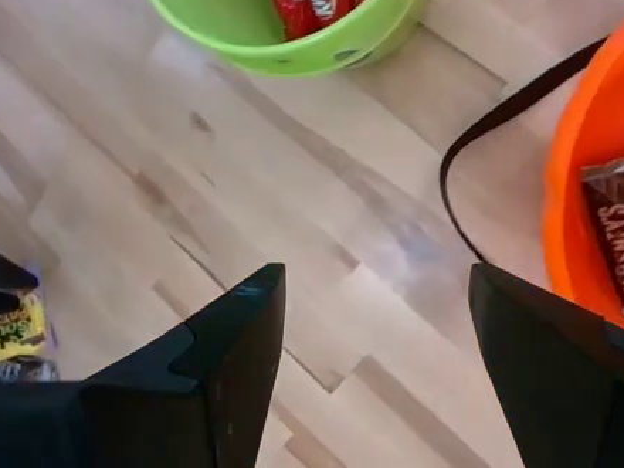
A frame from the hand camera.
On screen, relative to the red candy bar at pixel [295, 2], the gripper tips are lower.
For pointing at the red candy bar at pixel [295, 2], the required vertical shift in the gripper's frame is up.
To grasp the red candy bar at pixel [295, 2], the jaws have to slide left.
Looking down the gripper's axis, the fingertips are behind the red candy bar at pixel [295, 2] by 8.5 inches.
